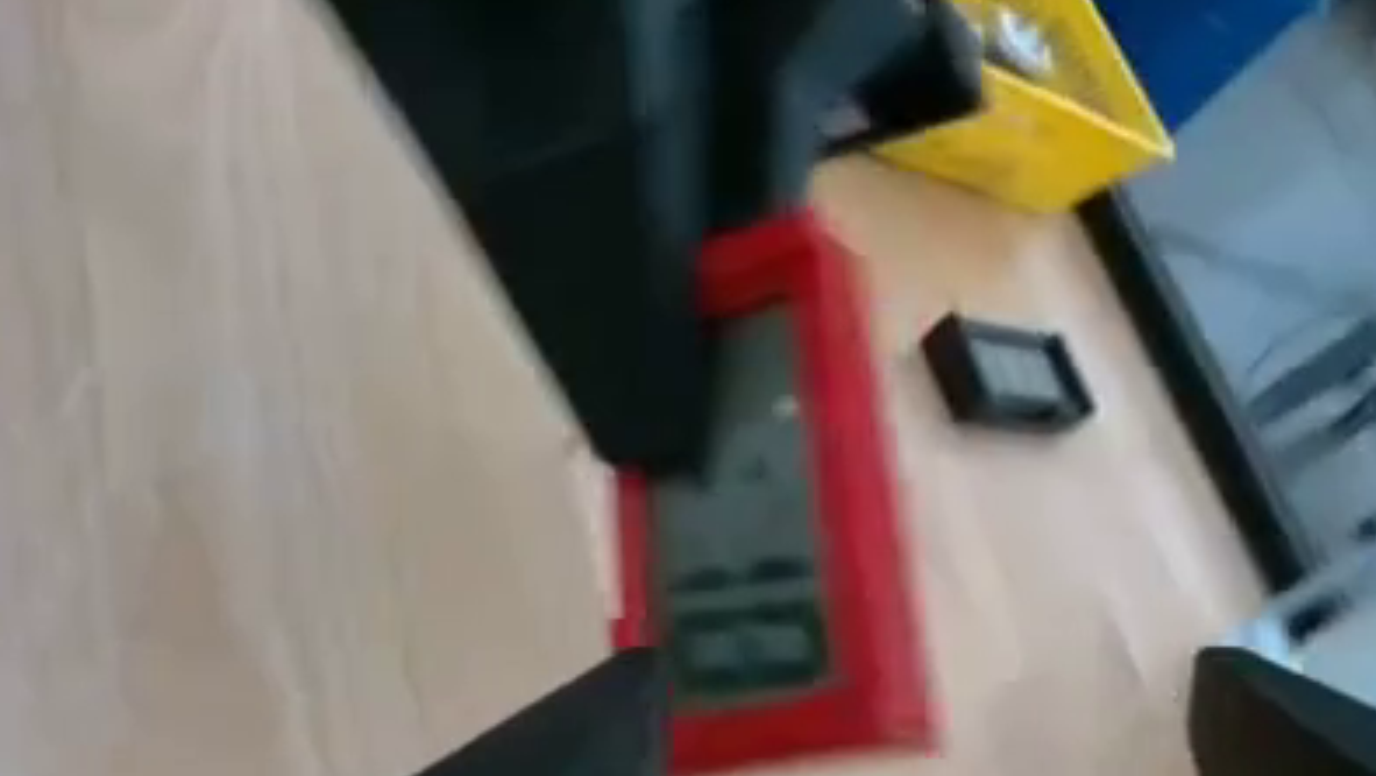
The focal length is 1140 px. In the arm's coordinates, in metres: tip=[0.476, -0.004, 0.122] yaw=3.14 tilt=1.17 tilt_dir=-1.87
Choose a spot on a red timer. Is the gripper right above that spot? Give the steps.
Red timer: pixel (763, 557)
Going straight down, the gripper lands at: (899, 712)
Offset right in the picture ~ -0.013 m
Offset up in the picture ~ 0.017 m
Picture right, in the arm's axes = (cos(yaw), sin(yaw)) = (cos(3.14), sin(3.14)) = (-1.000, 0.002)
Picture up, in the arm's axes = (-sin(yaw), cos(yaw)) = (-0.002, -1.000)
Move = offset right * picture right + offset up * picture up = -0.013 * (-1.000, 0.002) + 0.017 * (-0.002, -1.000) = (0.013, -0.017) m
Target = tip + move = (0.476, -0.004) + (0.013, -0.017) = (0.489, -0.021) m
Length of the move = sqrt(0.013**2 + (-0.017)**2) = 0.021 m
Lined up (within 0.02 m)? 0.021 >= 0.02, so no
